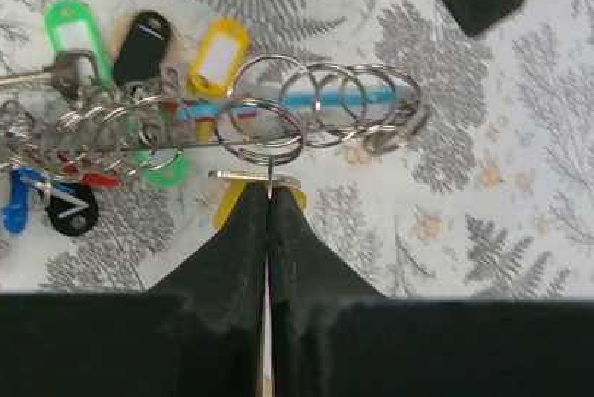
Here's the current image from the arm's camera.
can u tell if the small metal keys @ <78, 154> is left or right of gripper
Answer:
left
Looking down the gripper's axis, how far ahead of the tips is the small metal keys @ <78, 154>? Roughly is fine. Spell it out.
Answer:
nine centimetres
